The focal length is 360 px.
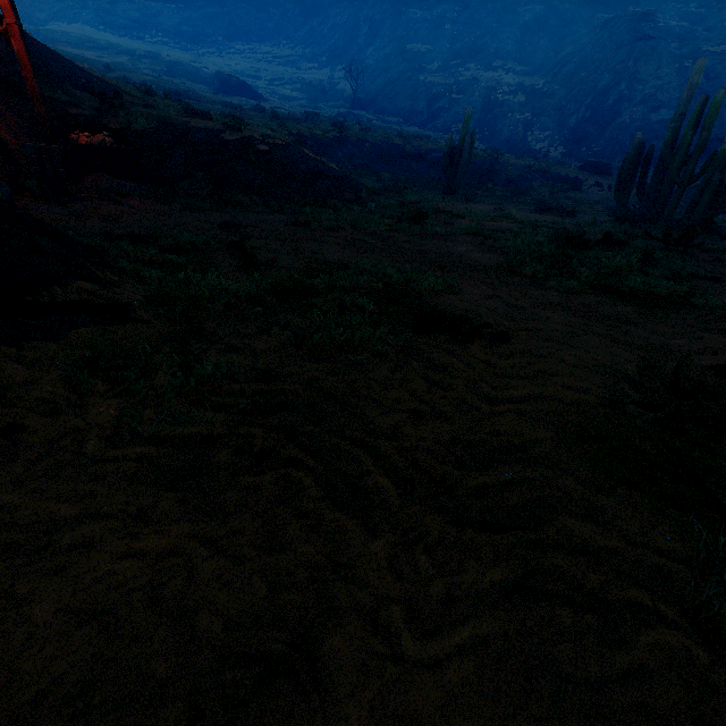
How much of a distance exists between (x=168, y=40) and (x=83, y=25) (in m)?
14.3

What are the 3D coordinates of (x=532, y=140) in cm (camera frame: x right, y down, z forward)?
(1923, -2527, 4116)

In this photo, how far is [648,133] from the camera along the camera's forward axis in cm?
3688

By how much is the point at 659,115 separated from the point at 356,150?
35.4m

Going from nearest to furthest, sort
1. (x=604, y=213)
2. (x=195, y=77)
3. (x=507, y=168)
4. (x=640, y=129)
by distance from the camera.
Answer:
(x=604, y=213), (x=507, y=168), (x=640, y=129), (x=195, y=77)

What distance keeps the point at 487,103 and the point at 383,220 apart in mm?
49263

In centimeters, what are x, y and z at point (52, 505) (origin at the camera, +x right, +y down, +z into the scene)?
(-108, 49, 126)

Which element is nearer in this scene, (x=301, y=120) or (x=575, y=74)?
(x=301, y=120)

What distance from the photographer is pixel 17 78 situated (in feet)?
33.1

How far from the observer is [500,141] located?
42594mm

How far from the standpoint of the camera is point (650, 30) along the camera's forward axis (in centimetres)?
4394

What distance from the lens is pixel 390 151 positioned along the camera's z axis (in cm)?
2580

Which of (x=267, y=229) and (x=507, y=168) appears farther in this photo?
(x=507, y=168)

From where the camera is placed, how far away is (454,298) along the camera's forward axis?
425cm

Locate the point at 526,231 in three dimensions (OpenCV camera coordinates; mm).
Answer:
(4357, -3482, 9648)

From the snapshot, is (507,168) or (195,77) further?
(195,77)

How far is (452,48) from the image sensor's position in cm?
5894

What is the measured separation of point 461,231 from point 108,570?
9.56 metres

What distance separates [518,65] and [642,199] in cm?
5701

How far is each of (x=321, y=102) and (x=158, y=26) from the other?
48231mm

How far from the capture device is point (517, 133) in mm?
42219

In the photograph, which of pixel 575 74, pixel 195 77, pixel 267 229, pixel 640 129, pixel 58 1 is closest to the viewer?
pixel 267 229

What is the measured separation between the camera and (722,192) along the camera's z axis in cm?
1170
